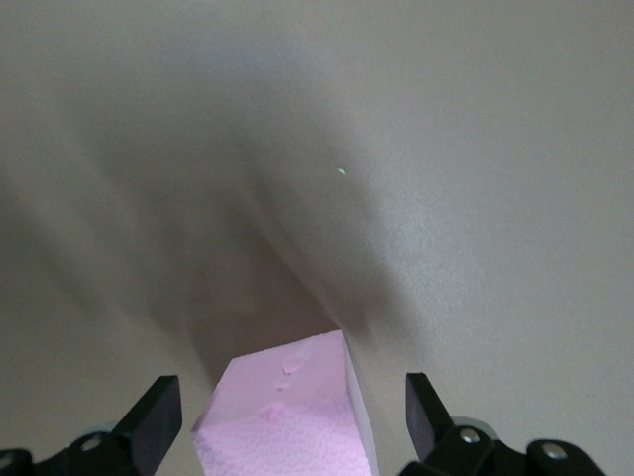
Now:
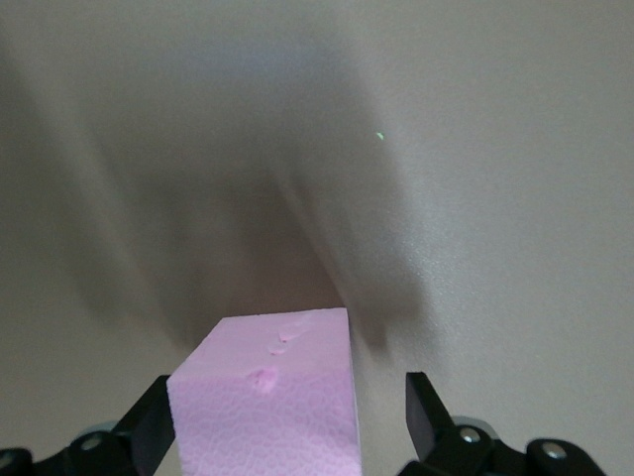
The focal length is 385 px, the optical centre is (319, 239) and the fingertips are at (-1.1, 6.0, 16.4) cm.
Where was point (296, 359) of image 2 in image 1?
[301, 390]
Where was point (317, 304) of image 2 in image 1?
[313, 330]
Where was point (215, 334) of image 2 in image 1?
[226, 377]
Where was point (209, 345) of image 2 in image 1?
[223, 389]
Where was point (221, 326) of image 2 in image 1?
[231, 368]
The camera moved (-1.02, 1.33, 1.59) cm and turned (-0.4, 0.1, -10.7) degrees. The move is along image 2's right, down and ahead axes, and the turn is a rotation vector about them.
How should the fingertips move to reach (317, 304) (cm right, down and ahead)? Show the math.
Match in image 1: (313, 330)
Lens distortion: small
With the camera's turn undone = (313, 330) rotated by (0.4, -0.1, 10.7) degrees = (296, 324)
Shift in x = 296 - 317 = -21 px
Pixels from centre = 296 - 319 = -23 px
Depth = (focal length × move right - pixels from centre × move ahead) / shift = (385 × (-1.02) - (-23) × 1.59) / (-21) = (-392.7 - (-36.57)) / (-21) = -356.13 / (-21) = 17.0 cm
Right of the camera = (x - centre x) × depth / focal length = (317 - 319) × 17.0 / 385 = -0.1 cm
Down from the camera = (y - centre y) × depth / focal length = (304 - 239) × 17.0 / 385 = 2.9 cm
Offset = (right, down, depth) - fingertips = (-0.1, 2.9, 17.0) - (-1.1, 6.0, 16.4) = (1.0, -3.1, 0.6) cm
Between the fingers? no
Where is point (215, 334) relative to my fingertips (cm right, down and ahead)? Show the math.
Match in image 1: (226, 377)
Lens distortion: small
With the camera's turn undone = (226, 377) rotated by (0.4, -0.1, 10.7) degrees = (202, 354)
Shift in y = 354 - 334 = 20 px
Pixels from centre = 354 - 239 = 115 px
Depth = (focal length × move down - pixels from centre × move ahead) / shift = (385 × 1.33 - 115 × 1.59) / 20 = (512.05 - 182.85) / 20 = 329.2 / 20 = 16.5 cm
Right of the camera = (x - centre x) × depth / focal length = (215 - 319) × 16.5 / 385 = -4.5 cm
Down from the camera = (y - centre y) × depth / focal length = (334 - 239) × 16.5 / 385 = 4.1 cm
Offset = (right, down, depth) - fingertips = (-4.5, 4.1, 16.5) - (-1.1, 6.0, 16.4) = (-3.4, -1.9, 0.1) cm
Between the fingers? no
